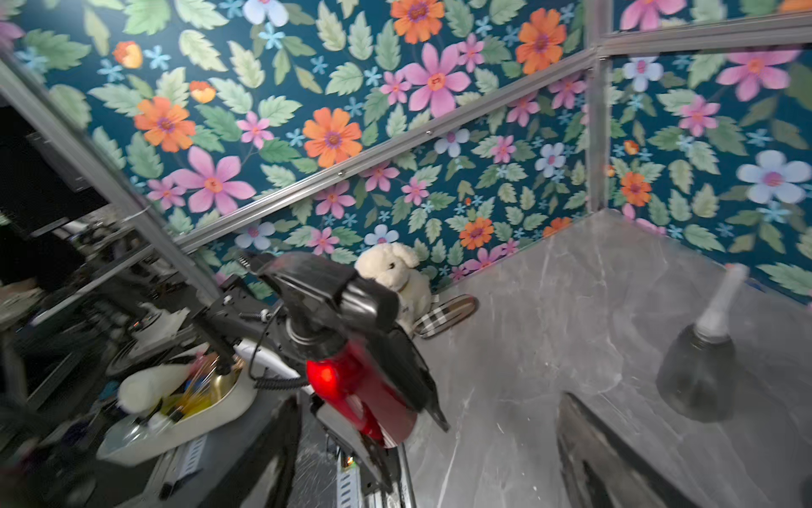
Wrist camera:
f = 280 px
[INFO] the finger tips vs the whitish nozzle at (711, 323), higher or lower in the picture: Lower.
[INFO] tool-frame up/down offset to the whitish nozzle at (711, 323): Down: 145 mm.
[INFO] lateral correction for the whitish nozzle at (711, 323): Right.
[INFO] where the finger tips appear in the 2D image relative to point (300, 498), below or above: Above.
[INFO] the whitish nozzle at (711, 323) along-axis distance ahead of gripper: 212 mm.
